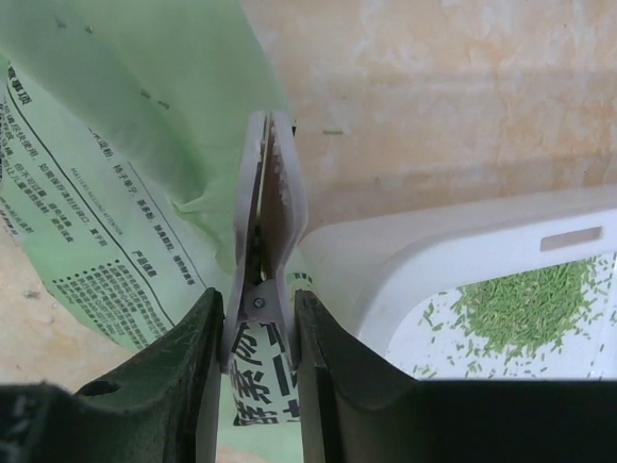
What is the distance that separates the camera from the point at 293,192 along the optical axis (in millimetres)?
109

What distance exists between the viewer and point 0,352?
264 millimetres

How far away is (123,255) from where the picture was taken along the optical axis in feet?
0.700

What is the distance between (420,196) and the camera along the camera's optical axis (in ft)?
1.161

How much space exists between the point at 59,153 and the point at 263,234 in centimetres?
11.8

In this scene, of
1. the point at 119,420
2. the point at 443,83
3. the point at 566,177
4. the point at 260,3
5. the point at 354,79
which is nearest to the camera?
the point at 119,420

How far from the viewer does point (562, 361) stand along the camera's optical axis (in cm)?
47.7

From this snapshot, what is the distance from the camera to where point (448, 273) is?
18.6 cm

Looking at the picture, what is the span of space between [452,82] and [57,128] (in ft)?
0.876

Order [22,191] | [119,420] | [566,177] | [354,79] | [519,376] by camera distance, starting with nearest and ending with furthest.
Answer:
[119,420] → [22,191] → [354,79] → [566,177] → [519,376]

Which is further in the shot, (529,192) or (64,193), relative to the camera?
(529,192)

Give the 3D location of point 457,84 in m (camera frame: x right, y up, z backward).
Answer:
(0.107, 0.106, -0.340)

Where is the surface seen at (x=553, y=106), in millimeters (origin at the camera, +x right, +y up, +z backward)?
(197, 100, -383)

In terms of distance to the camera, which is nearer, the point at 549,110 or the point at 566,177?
the point at 549,110

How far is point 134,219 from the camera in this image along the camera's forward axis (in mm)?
207

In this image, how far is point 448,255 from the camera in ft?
0.605

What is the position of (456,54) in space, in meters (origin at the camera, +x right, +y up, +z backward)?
(0.105, 0.125, -0.334)

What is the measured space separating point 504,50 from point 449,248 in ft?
0.769

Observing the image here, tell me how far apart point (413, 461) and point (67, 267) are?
211mm

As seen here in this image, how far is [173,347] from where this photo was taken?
0.092 metres

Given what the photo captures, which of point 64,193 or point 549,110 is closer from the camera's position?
point 64,193

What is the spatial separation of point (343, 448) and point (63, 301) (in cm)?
20.7

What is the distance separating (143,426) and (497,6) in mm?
374
